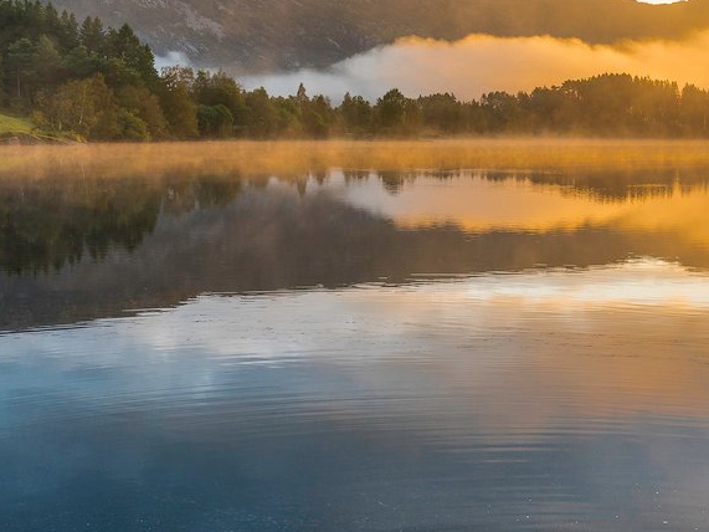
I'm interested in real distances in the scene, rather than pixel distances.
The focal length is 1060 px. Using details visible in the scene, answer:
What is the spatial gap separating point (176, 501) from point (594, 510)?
5.78m

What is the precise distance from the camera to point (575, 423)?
60.0 ft

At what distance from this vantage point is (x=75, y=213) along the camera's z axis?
196ft

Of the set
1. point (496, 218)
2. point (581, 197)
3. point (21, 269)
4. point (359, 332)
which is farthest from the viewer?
point (581, 197)

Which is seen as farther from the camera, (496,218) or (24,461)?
(496,218)

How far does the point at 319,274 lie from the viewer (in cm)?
3744

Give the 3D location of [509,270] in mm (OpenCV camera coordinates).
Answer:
(5507, 157, 37570)

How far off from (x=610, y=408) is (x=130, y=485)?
8.77m

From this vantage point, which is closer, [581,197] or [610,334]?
[610,334]

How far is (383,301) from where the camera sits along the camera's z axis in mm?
31271

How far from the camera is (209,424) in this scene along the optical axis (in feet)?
61.0

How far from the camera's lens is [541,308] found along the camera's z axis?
97.7 ft

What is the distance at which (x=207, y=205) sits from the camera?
65.8 m

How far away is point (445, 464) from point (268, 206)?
164ft

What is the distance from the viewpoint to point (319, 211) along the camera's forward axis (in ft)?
203

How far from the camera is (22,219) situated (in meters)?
55.3

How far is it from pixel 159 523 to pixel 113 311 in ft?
53.4

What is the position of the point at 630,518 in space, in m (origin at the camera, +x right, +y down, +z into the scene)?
(3.64, 3.34, 13.81)

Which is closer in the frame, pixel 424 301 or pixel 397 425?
pixel 397 425

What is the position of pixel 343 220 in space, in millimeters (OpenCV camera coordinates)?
(-579, -2385, 56497)

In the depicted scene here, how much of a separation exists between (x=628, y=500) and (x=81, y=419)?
979 centimetres

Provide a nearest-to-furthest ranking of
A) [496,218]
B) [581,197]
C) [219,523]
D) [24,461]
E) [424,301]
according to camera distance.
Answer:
[219,523], [24,461], [424,301], [496,218], [581,197]

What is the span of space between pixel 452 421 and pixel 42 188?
218 feet
